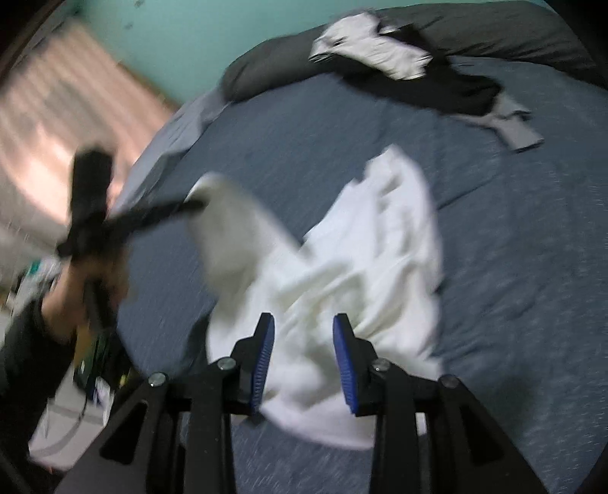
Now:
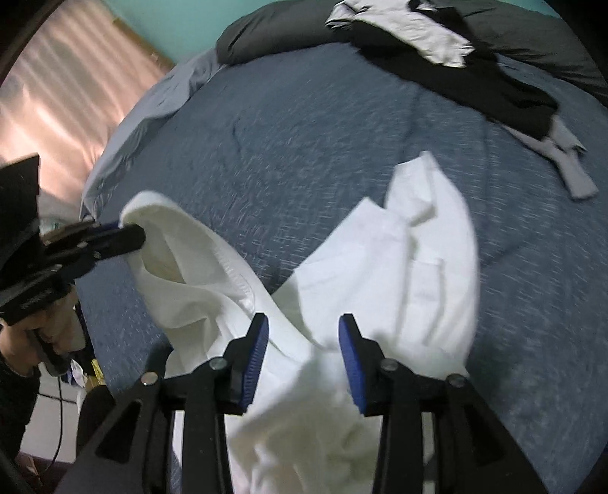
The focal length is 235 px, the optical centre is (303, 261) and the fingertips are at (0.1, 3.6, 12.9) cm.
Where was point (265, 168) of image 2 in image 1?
[276, 180]
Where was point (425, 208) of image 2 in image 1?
[392, 181]
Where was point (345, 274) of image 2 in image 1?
[340, 229]
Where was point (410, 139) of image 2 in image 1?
[382, 140]
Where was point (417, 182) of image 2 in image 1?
[386, 166]
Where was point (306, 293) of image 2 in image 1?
[316, 245]
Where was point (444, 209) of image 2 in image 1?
[406, 181]
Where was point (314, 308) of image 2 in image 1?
[321, 251]
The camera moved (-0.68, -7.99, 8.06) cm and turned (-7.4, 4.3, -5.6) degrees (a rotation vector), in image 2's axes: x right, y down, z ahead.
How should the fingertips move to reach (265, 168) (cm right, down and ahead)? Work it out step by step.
Match in image 1: (276, 180)
Lens distortion: small
Without the rotation = (276, 180) rotated by (7.4, -4.3, 5.6) degrees = (266, 140)
Disparity in y = 140 − 168 = -28 px
Pixels from centre = 140 − 261 = -121 px
Depth = (focal length × move down − pixels from centre × move ahead) ÷ disparity = (235 × (-7.99) − (-121) × 8.06) ÷ (-28) = (-1877.65 − (-975.26)) ÷ (-28) = -902.39 ÷ (-28) = 32.2 cm
Right of the camera ≈ -5.6 cm
Down from the camera ≈ -13.7 cm
From the fingertips = (right, down, depth) − fingertips = (-5.6, -13.7, 32.2) − (0.1, 3.6, 12.9) = (-5.7, -17.3, 19.3) cm
Between the fingers? no
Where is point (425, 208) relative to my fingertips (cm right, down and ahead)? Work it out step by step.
Match in image 1: (392, 181)
Lens distortion: too large to triangulate
Estimated depth ≈ 19.1 cm
Right of the camera ≈ 11.2 cm
Down from the camera ≈ -4.8 cm
From the fingertips = (right, down, depth) − fingertips = (11.2, -4.8, 19.1) − (0.1, 3.6, 12.9) = (11.1, -8.4, 6.2) cm
Between the fingers? no
